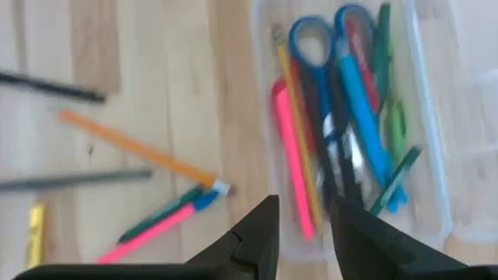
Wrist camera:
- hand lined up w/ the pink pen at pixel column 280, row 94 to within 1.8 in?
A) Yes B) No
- A)
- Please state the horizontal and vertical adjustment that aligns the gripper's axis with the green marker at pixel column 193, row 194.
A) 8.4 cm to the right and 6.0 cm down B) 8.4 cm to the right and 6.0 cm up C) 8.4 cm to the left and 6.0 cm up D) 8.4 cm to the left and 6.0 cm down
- D)
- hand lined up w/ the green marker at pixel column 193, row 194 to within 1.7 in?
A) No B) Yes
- A)
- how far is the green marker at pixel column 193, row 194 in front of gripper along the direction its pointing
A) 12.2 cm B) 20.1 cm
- A)
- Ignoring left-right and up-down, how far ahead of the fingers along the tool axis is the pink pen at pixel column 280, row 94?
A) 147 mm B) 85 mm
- A)
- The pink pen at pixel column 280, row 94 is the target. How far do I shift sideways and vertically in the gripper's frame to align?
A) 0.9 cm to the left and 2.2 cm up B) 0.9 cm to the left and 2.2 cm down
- A)
